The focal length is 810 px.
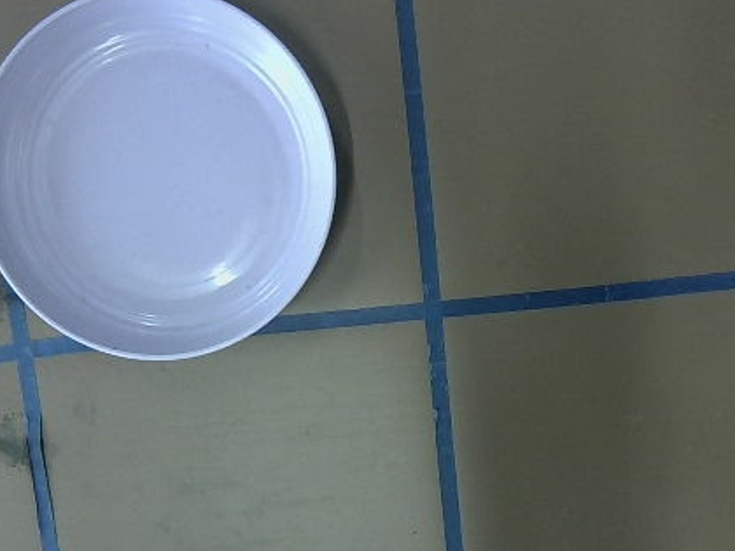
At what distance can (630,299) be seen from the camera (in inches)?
17.76

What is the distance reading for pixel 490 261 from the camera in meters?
0.457

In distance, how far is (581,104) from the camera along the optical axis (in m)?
0.449

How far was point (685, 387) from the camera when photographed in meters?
0.450

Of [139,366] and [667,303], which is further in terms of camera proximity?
[139,366]

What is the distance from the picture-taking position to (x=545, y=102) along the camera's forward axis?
0.450 metres

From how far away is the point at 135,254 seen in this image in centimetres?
47.2

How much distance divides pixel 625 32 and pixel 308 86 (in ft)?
0.576

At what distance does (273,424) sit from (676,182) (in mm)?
267

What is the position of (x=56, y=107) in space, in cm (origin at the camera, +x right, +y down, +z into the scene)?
(-17.3, -9.4, 46.6)

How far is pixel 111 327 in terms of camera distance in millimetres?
463

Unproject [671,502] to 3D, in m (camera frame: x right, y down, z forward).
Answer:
(0.175, 0.131, 0.454)

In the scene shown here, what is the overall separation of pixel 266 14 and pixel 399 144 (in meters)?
0.103

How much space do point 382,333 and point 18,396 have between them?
0.220m

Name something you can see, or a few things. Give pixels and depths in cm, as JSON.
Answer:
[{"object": "plate", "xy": [151, 168], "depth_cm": 46.8}]

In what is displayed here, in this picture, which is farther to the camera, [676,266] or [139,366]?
[139,366]

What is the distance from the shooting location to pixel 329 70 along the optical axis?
460 mm
